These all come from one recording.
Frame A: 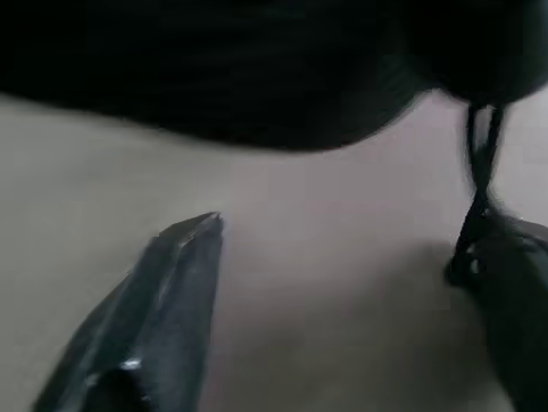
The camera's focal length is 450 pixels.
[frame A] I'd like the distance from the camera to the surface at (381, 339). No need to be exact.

9 cm.

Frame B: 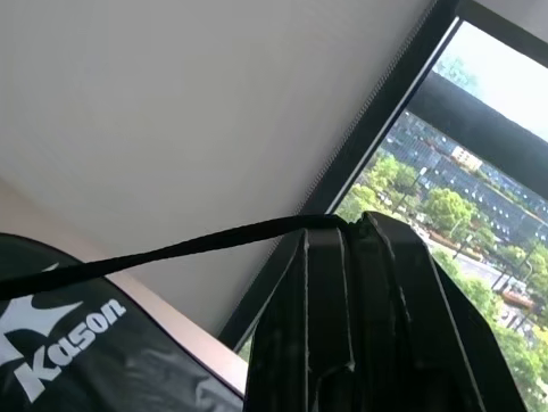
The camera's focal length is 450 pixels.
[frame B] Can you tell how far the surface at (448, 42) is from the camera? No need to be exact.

88 cm.

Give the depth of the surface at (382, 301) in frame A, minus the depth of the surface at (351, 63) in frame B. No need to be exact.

-76 cm.

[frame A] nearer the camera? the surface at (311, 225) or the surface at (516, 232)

The surface at (516, 232).

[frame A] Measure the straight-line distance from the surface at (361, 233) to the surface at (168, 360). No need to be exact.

5 cm.

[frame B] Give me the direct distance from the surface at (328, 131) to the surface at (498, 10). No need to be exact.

41 cm.

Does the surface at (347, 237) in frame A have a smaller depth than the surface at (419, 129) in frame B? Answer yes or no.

Yes.

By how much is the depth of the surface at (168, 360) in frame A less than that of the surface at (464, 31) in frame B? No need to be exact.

80 cm.

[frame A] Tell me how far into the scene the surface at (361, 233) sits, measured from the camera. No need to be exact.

10 cm.

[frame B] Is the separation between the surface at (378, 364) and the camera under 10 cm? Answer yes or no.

Yes.

